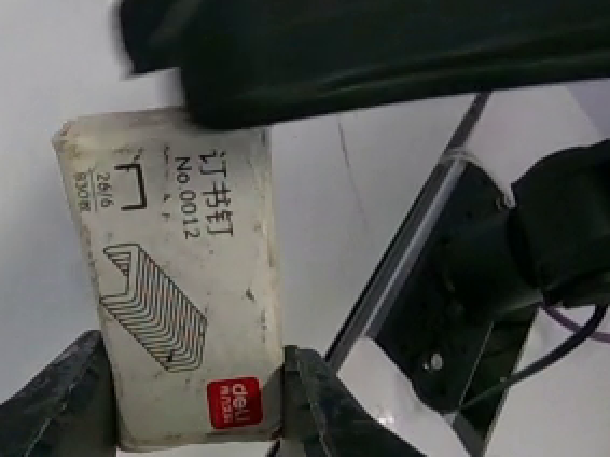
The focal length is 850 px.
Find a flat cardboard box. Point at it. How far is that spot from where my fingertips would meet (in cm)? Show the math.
Where the fingertips would meet: pixel (198, 361), depth ≈ 14.9 cm
Flat cardboard box: pixel (173, 261), depth ≈ 12.8 cm
Ahead = object depth − fingertip depth = 12.8 − 14.9 = -2.1 cm
Right of the fingertips ≈ -0.3 cm
Down from the fingertips ≈ -1.7 cm
Straight-line distance = √(ahead² + right² + down²) = √((-2.1)² + (-0.3)² + (-1.7)²) = 2.7 cm
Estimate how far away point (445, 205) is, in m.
0.600
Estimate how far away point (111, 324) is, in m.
0.132
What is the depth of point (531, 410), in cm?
59.6
